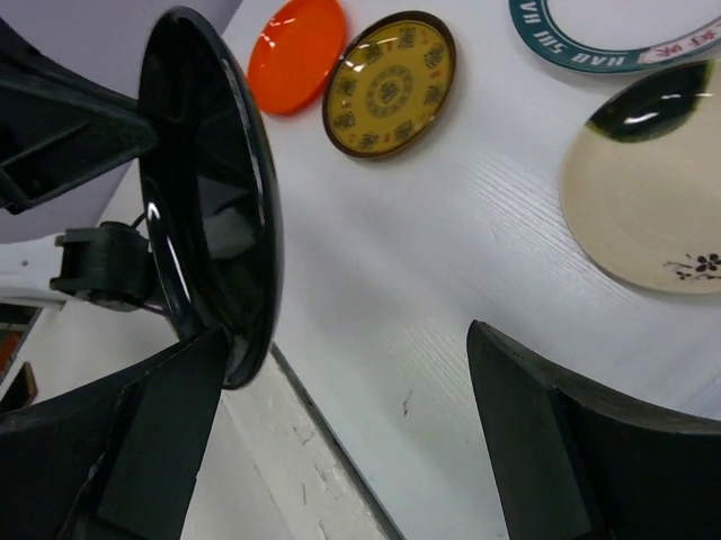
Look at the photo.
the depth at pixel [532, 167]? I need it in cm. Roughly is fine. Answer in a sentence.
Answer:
I'd estimate 34 centimetres.
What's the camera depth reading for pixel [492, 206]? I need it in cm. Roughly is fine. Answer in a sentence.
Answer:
The depth is 36 centimetres.
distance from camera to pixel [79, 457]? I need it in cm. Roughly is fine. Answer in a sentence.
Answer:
Its depth is about 7 centimetres.
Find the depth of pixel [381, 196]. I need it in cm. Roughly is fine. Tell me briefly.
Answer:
Somewhere near 42 centimetres.
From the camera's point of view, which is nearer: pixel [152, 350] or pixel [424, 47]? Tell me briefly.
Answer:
Should be pixel [424, 47].
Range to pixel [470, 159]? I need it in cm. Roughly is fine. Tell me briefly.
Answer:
Estimated at 38 centimetres.
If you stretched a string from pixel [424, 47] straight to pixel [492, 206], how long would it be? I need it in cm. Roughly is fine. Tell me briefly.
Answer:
About 18 centimetres.
